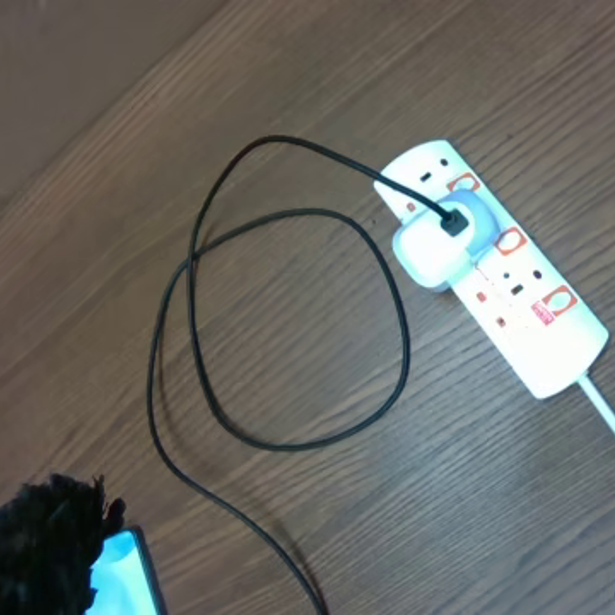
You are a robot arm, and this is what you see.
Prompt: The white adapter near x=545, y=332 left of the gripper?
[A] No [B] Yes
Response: A

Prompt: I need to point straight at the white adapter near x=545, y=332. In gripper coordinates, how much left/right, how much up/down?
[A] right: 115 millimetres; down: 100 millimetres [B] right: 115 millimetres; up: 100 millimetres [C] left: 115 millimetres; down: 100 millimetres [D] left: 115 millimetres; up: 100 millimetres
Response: A

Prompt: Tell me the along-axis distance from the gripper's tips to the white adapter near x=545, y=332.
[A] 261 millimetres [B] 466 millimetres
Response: A

